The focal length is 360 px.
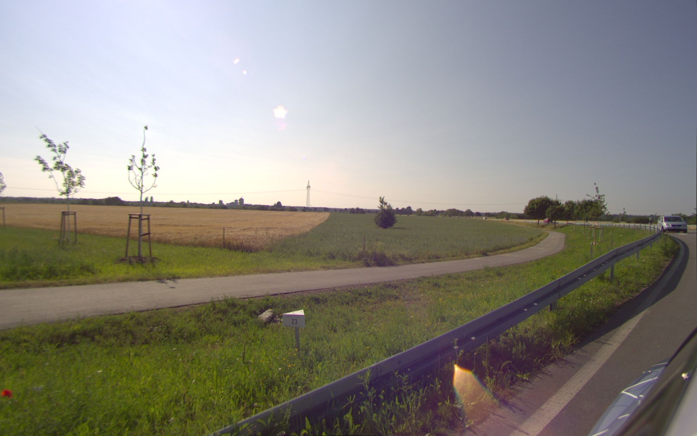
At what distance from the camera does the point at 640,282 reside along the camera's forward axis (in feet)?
26.0

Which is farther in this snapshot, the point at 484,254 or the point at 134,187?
the point at 484,254

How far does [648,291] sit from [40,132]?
26253 millimetres

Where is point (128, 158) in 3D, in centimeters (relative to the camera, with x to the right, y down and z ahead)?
(-819, -200, 1370)

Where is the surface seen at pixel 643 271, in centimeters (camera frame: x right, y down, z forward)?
(748, 139, 900)

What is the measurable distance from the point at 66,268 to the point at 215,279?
3929mm

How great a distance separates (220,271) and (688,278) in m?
12.5

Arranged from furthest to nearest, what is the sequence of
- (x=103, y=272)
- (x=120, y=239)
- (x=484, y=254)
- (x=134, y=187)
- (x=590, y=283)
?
(x=484, y=254), (x=120, y=239), (x=134, y=187), (x=103, y=272), (x=590, y=283)

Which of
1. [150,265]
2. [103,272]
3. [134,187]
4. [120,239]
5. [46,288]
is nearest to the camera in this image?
[46,288]

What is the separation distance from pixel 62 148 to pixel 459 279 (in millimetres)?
21325

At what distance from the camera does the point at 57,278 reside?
9218mm

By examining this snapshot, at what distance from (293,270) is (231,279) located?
9.31 feet

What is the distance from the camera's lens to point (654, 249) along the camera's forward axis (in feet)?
44.0

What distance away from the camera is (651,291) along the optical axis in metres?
7.11

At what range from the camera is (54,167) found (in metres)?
20.0

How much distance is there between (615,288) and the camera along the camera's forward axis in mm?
7312

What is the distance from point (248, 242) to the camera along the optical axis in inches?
763

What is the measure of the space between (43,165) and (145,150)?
984 centimetres

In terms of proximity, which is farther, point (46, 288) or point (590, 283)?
point (46, 288)

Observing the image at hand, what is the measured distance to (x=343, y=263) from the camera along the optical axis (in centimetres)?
1592

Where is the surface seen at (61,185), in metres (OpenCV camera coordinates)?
(-15.52, -1.49, 19.83)

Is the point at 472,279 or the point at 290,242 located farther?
the point at 290,242

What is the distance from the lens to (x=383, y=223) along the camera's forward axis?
74.7 metres
